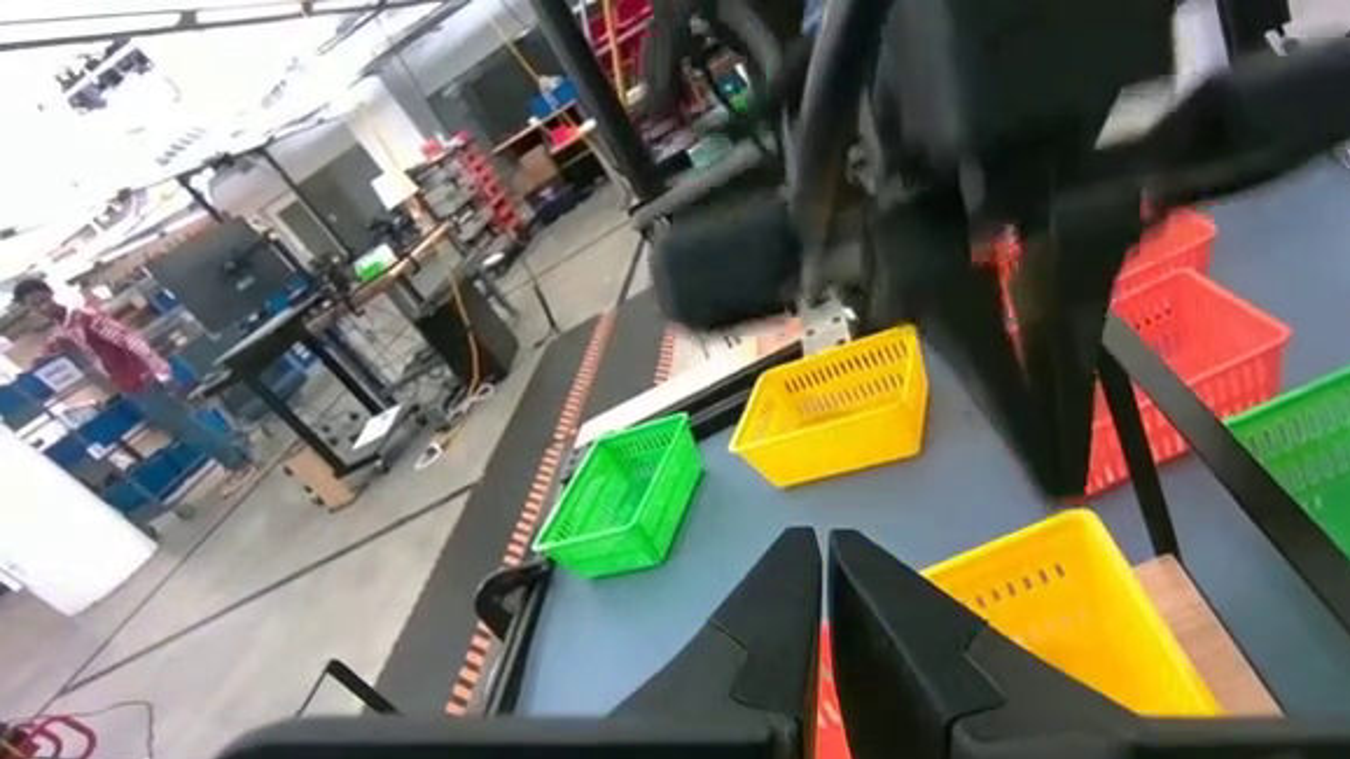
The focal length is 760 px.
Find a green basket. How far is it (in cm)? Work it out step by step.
Location: (615, 505)
Edges: (584, 576), (679, 415)
Span in pixels = sqrt((679 - 584)^2 + (576 - 415)^2) = 187 px
True span: about 17.3 cm
Depth = focal length * true span / span in pixels = 760 * 17.3 / 187 = 70.3 cm
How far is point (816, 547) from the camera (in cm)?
9.6
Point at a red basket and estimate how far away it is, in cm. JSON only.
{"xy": [1218, 339], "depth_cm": 46.1}
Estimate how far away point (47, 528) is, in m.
3.73
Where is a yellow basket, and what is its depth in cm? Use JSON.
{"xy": [1045, 582], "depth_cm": 32.2}
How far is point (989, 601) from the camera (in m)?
0.33
